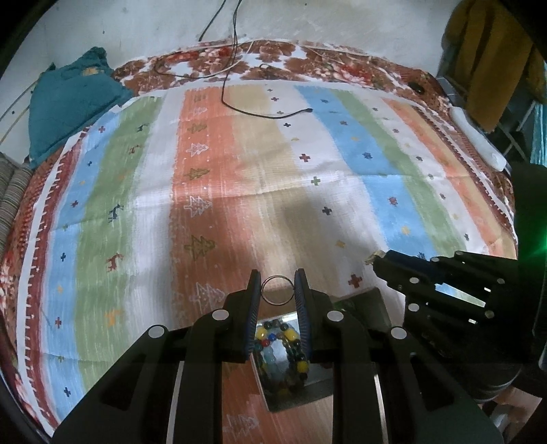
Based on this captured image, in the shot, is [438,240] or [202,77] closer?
[438,240]

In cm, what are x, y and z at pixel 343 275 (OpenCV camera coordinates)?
(8.8, 6.6, 26.3)

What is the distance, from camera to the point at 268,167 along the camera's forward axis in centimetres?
33.9

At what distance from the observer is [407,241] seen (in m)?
0.298

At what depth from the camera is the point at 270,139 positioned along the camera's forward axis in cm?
37.8

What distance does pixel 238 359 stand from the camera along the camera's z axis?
0.203 ft

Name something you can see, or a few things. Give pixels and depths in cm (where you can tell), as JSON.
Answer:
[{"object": "shiny metal tray", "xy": [317, 389]}, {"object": "white power strip", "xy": [479, 140]}, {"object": "black cable", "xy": [276, 118]}, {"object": "striped cloth", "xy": [239, 178], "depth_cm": 32.2}, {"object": "teal garment", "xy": [68, 102]}, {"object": "thin metal ring", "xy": [278, 290]}]

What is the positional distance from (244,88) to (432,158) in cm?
55.3

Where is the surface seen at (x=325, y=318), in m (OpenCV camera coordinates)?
(0.019, 0.036, 0.074)

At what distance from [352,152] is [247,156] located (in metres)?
0.207

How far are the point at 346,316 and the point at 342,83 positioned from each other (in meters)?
0.777

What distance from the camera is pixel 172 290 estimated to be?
220mm

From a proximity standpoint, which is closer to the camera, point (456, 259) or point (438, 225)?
point (456, 259)

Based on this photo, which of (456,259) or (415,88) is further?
(415,88)

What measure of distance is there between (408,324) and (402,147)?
1.617 feet

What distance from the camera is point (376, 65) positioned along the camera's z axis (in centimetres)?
68.3

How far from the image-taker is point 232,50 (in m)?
0.588

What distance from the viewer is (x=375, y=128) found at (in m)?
0.460
